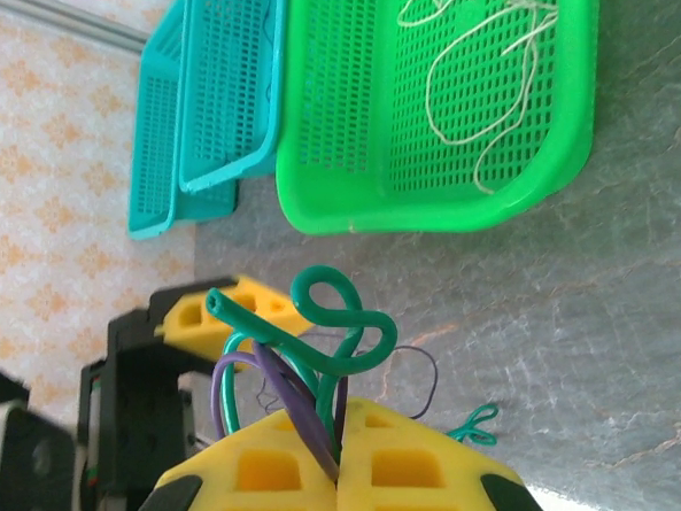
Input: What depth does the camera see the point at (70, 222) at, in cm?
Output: 73.6 centimetres
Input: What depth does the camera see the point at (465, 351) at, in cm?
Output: 35.0 centimetres
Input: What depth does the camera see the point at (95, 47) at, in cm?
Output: 78.3 centimetres
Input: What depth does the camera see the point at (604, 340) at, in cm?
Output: 27.3 centimetres
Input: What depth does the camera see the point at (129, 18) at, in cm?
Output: 77.0 centimetres
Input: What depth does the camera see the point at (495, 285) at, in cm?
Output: 33.3 centimetres
